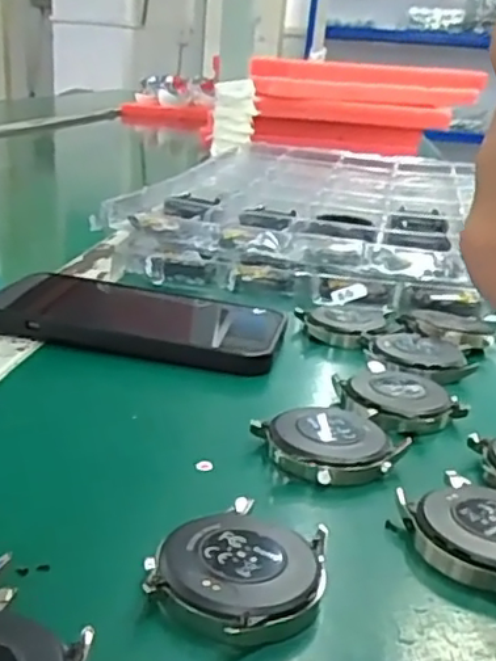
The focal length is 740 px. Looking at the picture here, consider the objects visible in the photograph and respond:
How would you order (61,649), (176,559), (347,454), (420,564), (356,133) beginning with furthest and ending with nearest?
(356,133) → (347,454) → (420,564) → (176,559) → (61,649)

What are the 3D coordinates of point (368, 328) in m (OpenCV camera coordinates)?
(0.062, 0.000, 0.391)

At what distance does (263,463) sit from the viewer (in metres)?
0.269

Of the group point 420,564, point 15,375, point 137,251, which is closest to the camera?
point 420,564

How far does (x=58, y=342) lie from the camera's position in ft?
1.159

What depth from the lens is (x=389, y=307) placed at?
43.3 cm

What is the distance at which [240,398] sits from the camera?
1.088ft

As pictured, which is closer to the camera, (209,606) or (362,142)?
(209,606)

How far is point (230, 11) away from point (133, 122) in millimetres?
610

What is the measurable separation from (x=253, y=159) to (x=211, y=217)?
27.7 cm

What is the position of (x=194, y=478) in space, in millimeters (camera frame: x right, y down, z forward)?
(-19, 52, 256)

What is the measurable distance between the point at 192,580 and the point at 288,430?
9.5 cm

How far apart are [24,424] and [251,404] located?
100mm

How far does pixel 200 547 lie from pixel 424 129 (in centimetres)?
108.5

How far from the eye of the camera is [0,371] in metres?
0.321

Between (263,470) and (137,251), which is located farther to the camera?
(137,251)

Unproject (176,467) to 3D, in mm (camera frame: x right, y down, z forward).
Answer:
(-26, 50, 262)

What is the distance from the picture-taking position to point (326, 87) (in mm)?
1136

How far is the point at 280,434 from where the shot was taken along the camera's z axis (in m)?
0.268

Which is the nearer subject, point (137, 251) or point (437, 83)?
point (137, 251)

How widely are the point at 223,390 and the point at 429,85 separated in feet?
3.238

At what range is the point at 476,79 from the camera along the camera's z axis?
3.962ft

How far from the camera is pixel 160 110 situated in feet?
6.273
